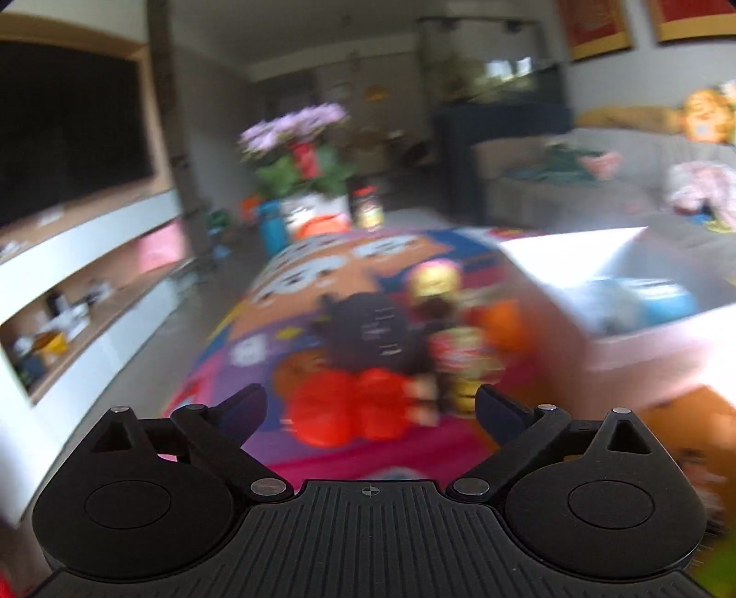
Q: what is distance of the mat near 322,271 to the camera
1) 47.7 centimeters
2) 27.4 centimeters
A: 1) 47.7 centimeters
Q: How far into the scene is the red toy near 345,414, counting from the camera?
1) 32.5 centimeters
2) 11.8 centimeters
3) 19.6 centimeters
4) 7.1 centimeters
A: 3) 19.6 centimeters
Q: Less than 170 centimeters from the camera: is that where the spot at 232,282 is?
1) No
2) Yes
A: 1) No
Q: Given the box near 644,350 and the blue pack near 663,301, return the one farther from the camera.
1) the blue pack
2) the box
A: 1) the blue pack
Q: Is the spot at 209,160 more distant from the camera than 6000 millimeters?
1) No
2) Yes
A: 1) No
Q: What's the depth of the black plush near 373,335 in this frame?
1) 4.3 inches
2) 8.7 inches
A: 2) 8.7 inches
